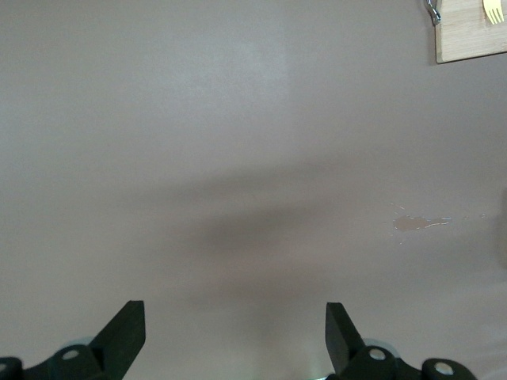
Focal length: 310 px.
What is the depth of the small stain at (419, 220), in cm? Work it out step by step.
Physical span ≈ 11.0 cm
Endpoints: (394, 224), (450, 217)
Span in pixels = √((450 − 394)² + (224 − 217)²) = 56 px
Depth = focal length × physical span ÷ span in pixels = 310 × 11.0 ÷ 56 = 60.9 cm
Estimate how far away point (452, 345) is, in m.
0.661
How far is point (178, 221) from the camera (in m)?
0.559
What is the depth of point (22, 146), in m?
0.510
